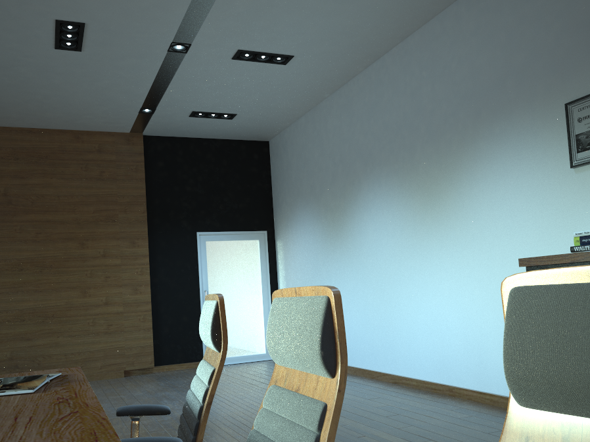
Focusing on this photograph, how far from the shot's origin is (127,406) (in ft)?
7.71

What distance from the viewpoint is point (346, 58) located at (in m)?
6.73

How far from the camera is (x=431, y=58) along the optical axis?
5891mm

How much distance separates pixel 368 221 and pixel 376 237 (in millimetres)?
270

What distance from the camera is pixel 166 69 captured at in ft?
22.1

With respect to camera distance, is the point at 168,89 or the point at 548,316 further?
the point at 168,89

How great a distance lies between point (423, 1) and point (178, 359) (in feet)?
20.4

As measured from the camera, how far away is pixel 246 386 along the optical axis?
22.8 ft

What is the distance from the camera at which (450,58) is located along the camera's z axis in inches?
222

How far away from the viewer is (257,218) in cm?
983

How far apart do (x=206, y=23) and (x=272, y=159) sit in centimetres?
440

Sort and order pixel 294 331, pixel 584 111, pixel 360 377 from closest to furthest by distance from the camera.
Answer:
pixel 294 331 < pixel 584 111 < pixel 360 377

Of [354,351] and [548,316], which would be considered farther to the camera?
[354,351]

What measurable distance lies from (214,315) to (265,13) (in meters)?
4.19

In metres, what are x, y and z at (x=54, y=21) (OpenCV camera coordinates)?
(-2.20, -1.82, 5.47)

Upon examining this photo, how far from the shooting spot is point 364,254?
23.4ft

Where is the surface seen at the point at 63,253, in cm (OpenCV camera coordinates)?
(-337, 48, 848)

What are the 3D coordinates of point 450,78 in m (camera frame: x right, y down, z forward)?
(1.48, -1.35, 5.62)

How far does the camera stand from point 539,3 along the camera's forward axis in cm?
463

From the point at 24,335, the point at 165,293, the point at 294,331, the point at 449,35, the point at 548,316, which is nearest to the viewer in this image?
the point at 548,316

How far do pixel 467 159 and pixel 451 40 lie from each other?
1168mm

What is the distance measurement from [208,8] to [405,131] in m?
2.37

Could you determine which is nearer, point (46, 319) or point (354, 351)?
point (354, 351)
